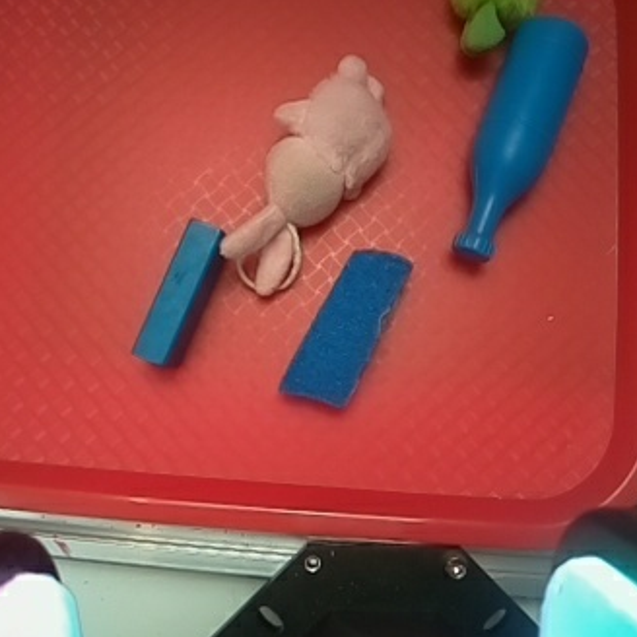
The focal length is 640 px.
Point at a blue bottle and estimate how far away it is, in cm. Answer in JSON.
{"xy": [523, 134], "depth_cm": 26.4}
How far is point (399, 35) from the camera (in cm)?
29.7
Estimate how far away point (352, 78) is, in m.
0.274
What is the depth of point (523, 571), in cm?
27.2
